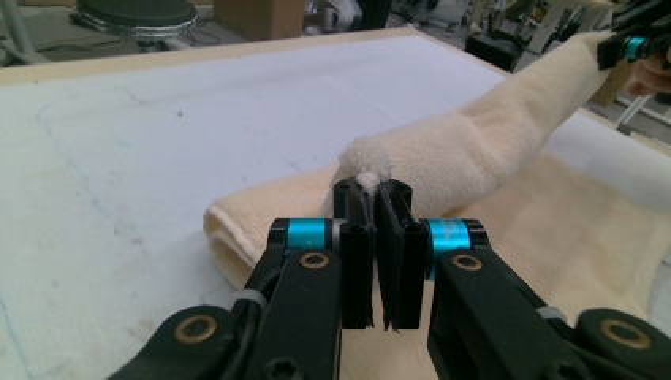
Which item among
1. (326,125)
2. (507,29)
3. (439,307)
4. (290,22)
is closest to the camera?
(439,307)

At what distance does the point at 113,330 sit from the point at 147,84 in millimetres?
250

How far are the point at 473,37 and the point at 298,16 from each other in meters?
1.090

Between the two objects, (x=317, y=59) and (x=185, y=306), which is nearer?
(x=185, y=306)

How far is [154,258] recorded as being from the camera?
19.3 centimetres

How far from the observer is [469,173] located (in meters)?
0.192

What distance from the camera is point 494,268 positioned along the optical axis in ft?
0.223

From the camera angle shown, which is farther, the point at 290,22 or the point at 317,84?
the point at 290,22

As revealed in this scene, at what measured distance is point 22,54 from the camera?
1.406 meters

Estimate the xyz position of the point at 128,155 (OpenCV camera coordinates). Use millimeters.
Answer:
(-152, -25, 251)

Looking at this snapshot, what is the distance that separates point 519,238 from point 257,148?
22.6 centimetres

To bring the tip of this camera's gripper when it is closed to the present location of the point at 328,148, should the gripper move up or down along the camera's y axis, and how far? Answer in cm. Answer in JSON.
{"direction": "up", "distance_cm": 4.5}

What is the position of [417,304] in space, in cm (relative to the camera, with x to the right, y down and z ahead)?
(1.9, 2.7, 8.0)

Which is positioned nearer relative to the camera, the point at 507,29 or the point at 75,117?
the point at 75,117

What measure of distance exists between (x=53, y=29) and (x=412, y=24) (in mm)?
2703

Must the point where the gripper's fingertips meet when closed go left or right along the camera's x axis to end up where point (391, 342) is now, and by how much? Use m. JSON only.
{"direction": "right", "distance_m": 0.021}

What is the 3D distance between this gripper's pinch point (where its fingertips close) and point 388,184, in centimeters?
1.5

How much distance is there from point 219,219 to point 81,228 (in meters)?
0.095

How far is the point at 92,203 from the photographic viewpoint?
0.212 metres

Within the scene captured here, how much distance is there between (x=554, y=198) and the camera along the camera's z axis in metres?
0.327

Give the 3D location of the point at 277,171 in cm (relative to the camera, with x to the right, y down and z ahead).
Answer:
(-4.6, -1.4, 27.2)

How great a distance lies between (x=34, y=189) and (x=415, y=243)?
0.245 m

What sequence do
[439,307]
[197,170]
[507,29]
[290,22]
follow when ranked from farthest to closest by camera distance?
1. [507,29]
2. [290,22]
3. [197,170]
4. [439,307]

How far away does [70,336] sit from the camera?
0.156m

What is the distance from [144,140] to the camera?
0.267 m

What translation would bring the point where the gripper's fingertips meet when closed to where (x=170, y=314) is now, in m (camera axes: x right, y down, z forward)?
(-0.093, 0.055, 0.059)

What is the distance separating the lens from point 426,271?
8.1cm
